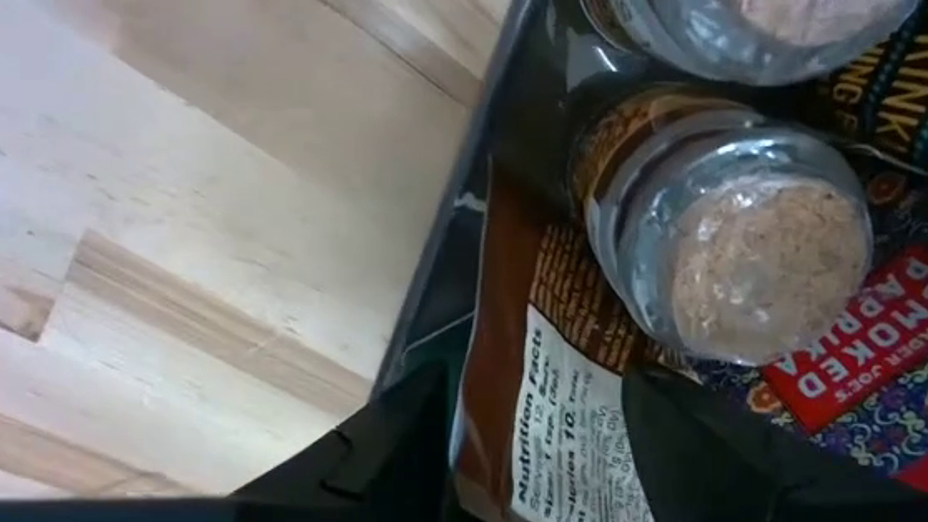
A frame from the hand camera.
To point directly at the spice jar located at (734, 225), which way does the arm need to shift in the wrist camera view, upward or downward? Reply in plain English.
Per the wrist feed, pointing the jaws at the spice jar located at (734, 225) needs a move up.

how far r the fingers from the paprika tin located at (892, 339)
Round it. Reply in plain English.
The separation between the fingertips and the paprika tin located at (892, 339) measures 6 cm.

sideways offset the spice jar located at (734, 225) vs gripper
Round it. Reply in plain English.
The lateral shift required before the jaws line up with the spice jar located at (734, 225) is 2 cm to the right.

